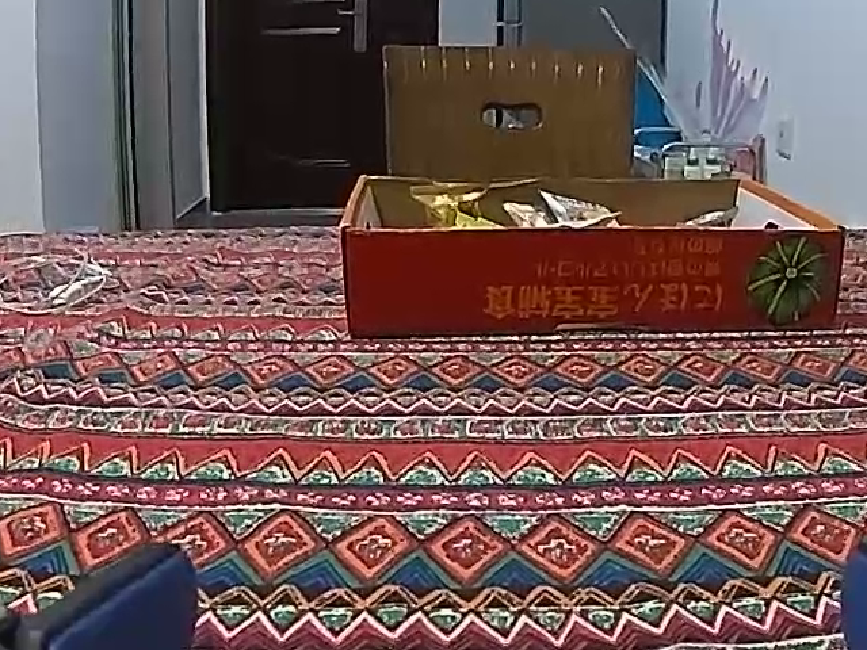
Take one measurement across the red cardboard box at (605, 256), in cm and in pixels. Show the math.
Real size: about 32.0 cm
Edges: (343, 256), (841, 256)
Apparent size = 841 - 343 = 498 px
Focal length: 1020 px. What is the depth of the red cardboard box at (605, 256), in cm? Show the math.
Distance = focal length * real size / apparent size = 1020 * 32.0 / 498 = 65.5 cm
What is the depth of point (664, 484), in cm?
43.2
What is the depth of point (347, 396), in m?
0.530
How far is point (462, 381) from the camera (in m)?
0.558
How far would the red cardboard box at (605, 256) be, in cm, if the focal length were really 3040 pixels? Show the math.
Distance = focal length * real size / apparent size = 3040 * 32.0 / 498 = 195.3 cm
